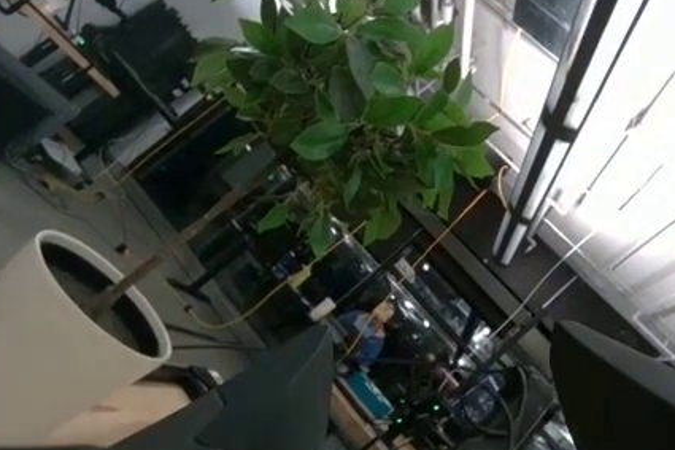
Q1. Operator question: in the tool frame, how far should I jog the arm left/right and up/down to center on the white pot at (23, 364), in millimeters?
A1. It's 260 millimeters left and 130 millimeters down.

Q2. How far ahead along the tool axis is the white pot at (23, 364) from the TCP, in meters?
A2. Estimated 0.200 meters.

